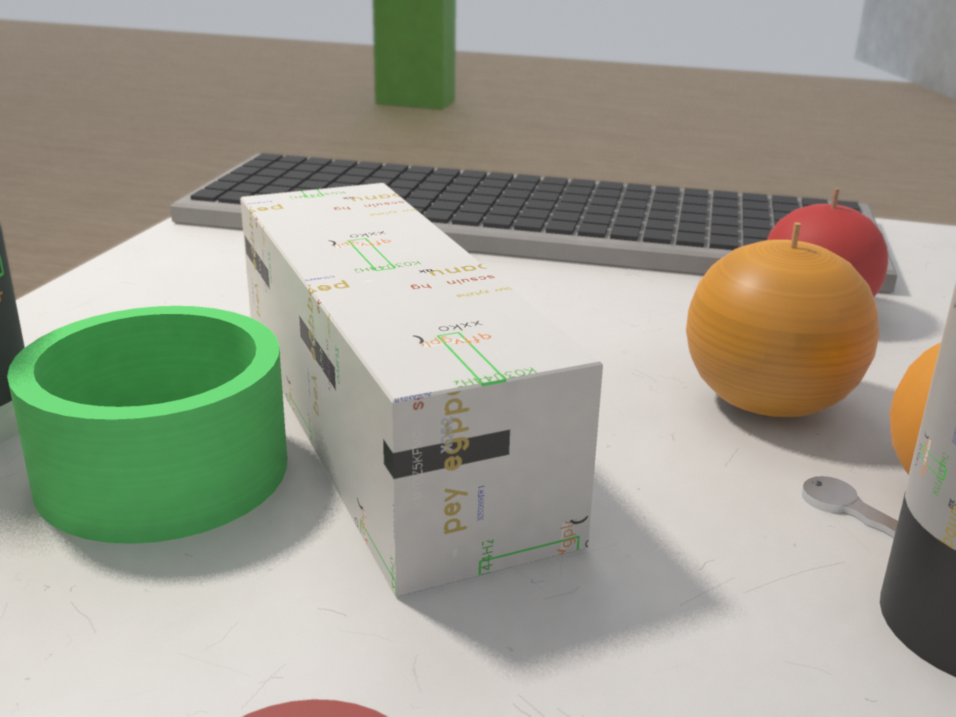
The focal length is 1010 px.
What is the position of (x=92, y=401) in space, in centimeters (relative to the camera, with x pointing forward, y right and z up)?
(39.3, -15.0, -1.7)

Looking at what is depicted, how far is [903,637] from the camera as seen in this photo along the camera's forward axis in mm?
303

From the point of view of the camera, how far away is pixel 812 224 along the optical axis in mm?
499

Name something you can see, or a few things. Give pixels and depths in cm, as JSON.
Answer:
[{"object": "keyboard", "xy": [529, 211], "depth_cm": 62.4}, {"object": "key", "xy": [844, 501], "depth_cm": 36.6}]

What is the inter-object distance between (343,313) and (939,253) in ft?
1.423

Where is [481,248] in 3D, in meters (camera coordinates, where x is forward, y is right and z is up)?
(0.600, 0.002, 0.065)

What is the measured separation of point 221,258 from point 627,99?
12.125 feet

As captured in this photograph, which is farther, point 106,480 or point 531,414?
point 106,480

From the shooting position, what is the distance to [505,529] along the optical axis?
1.063 ft

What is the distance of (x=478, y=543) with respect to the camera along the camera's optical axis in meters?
0.322

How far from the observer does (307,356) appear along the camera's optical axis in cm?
38.2

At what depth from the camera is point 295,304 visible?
1.268ft

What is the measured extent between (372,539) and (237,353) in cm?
10.3

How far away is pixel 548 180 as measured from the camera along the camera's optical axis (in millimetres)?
687

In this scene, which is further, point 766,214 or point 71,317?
point 766,214

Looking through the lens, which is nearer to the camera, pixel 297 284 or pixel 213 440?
pixel 213 440

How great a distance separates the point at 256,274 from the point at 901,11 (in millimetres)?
4904

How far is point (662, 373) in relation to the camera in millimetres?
464
